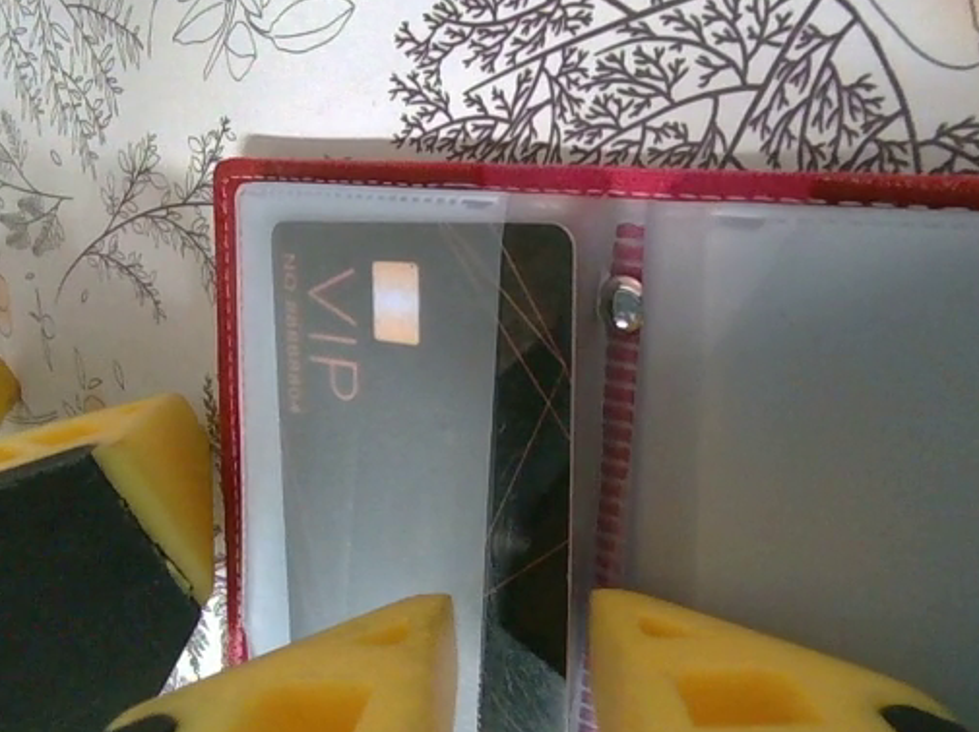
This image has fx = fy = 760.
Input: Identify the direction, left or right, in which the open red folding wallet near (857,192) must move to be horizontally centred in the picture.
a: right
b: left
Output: b
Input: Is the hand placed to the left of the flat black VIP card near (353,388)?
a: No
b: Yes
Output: a
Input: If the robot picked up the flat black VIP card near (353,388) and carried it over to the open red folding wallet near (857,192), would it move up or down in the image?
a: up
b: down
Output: a
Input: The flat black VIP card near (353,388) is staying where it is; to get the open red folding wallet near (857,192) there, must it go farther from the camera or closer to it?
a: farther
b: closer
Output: a
